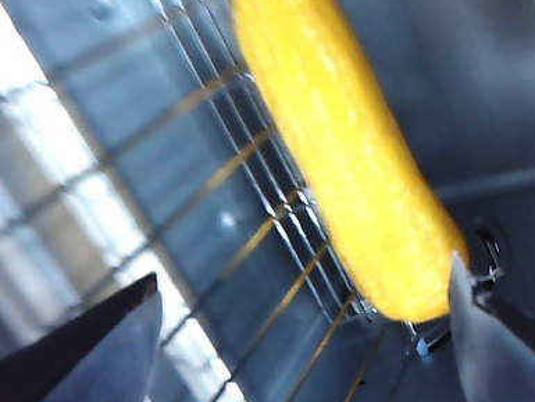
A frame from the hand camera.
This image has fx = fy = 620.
Q: What is the lateral distance, with direction, from the gripper tips to the corn located at 342,156? [mm]
A: 10 to the right
Q: How far ahead of the fingertips is the corn located at 342,156, measured along the gripper's pointing direction? [mm] Leave out the unit.
A: 73
Q: Tool frame: the corn located at 342,156's up/down offset from the tool axis? [mm]
A: 4 up
